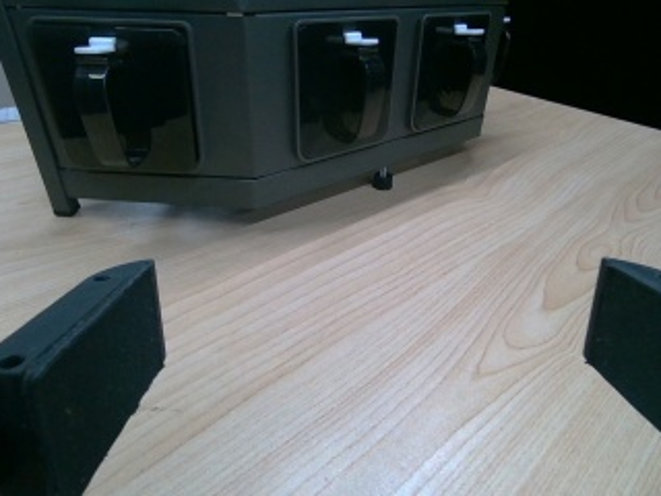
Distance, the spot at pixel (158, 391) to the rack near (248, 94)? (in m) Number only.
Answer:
0.160
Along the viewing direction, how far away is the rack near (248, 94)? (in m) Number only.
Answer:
0.247
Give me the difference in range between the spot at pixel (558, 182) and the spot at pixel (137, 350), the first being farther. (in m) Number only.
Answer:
0.334
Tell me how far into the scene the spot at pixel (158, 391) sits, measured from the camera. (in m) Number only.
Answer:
0.188
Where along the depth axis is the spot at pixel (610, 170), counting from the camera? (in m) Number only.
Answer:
0.457
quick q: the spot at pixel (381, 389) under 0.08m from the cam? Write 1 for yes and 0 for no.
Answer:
0
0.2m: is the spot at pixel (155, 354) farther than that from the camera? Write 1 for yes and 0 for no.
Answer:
0
